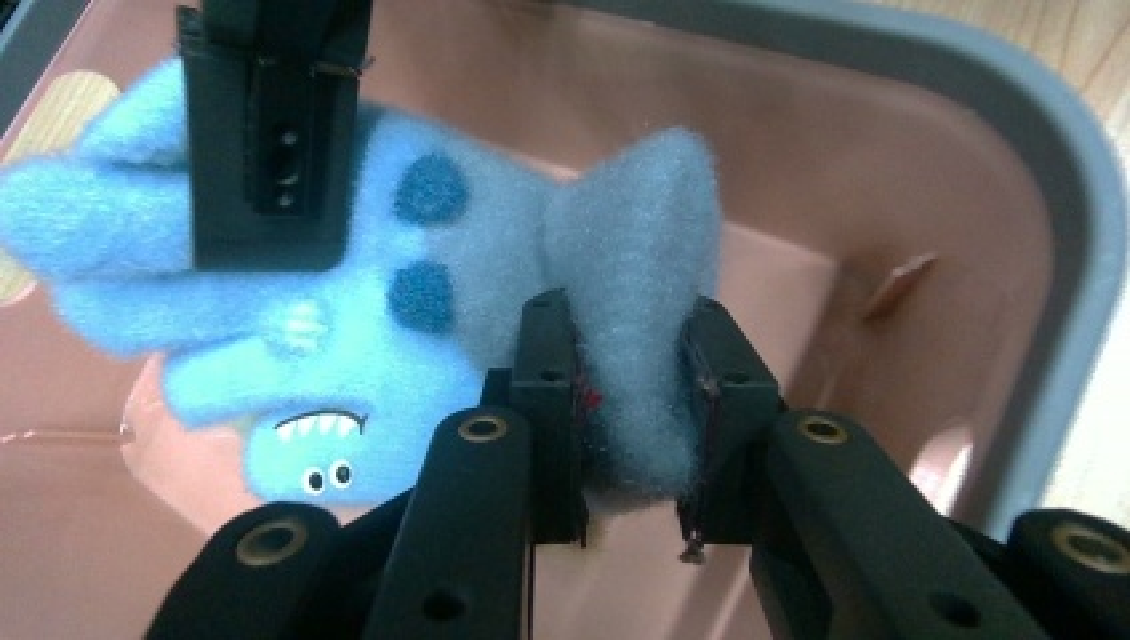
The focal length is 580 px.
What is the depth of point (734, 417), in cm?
7.5
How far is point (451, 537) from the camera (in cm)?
5.4
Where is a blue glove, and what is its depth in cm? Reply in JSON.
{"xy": [339, 353], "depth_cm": 11.8}
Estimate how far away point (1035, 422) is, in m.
0.08
